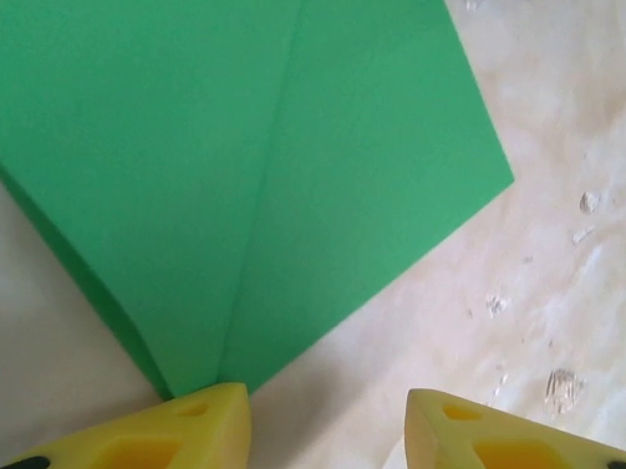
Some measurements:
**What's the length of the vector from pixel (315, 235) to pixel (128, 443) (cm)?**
About 5.0 cm, straight-line.

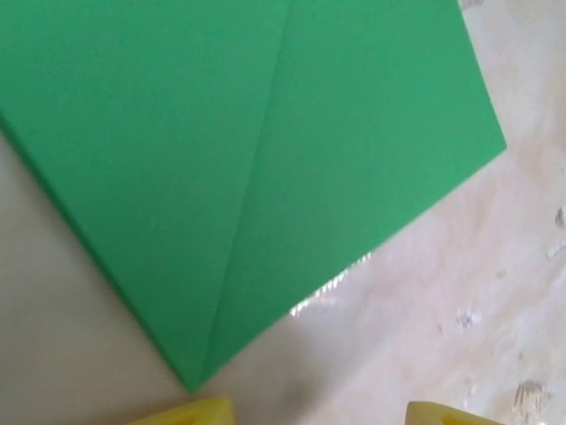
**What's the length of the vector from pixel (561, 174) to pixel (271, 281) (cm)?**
About 9.6 cm, straight-line.

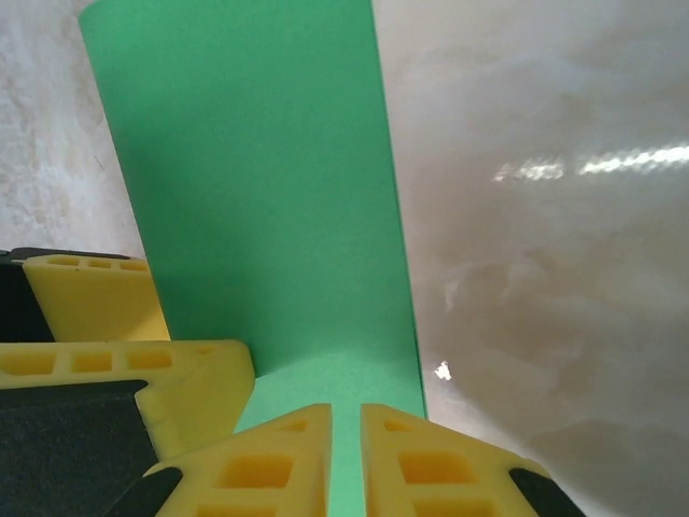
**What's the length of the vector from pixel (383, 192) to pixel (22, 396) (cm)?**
About 8.0 cm, straight-line.

